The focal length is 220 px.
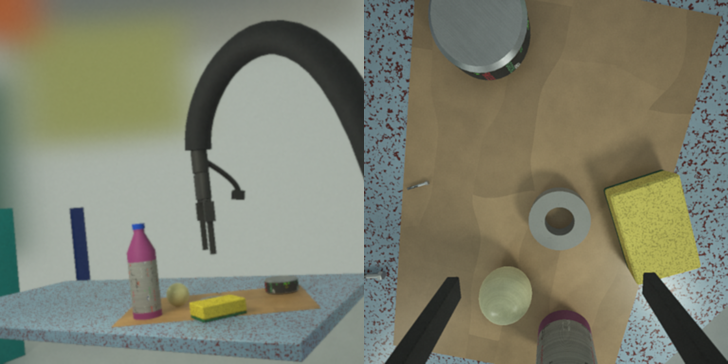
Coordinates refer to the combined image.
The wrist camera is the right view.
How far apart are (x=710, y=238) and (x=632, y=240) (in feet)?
0.35

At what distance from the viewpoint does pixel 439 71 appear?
22.7 centimetres

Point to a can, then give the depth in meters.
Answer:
[481, 35], 0.187 meters

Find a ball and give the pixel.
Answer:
(505, 296)

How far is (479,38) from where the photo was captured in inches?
7.38

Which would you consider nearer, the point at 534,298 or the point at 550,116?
the point at 550,116

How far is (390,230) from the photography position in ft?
0.86

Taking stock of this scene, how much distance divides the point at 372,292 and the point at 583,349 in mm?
266

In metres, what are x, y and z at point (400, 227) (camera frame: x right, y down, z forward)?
(-0.173, 0.053, 0.262)

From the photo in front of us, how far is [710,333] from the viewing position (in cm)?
117.5

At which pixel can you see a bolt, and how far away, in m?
[418,185], 0.247 m

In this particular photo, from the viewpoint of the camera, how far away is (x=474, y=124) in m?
0.24

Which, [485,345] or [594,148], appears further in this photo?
[485,345]

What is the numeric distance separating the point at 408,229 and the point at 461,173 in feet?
0.31

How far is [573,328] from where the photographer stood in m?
0.25

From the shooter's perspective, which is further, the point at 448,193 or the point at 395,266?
the point at 395,266

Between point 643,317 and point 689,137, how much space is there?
22.1 centimetres

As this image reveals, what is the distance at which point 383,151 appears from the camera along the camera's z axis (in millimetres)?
245

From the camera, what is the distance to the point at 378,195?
0.837 ft

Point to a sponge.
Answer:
(653, 225)

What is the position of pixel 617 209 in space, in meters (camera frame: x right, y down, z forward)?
(0.070, 0.027, 0.216)
